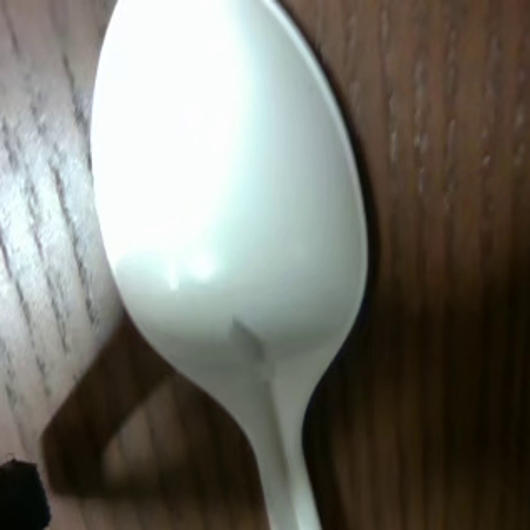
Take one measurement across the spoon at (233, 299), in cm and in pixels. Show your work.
True size ≈ 3.5 cm
Edge pixels: (128, 312), (364, 283)
Size in pixels = √((364 − 128)² + (312 − 283)²) = 238 px
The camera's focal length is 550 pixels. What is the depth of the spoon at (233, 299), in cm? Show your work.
Distance from the camera = focal length × true size / size in pixels = 550 × 3.5 / 238 = 8.1 cm
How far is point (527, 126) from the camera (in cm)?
7.3
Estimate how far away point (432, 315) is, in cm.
8.4
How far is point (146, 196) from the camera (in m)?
0.075
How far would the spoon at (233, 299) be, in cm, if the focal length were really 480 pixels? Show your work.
Distance from the camera = focal length × true size / size in pixels = 480 × 3.5 / 238 = 7.1 cm
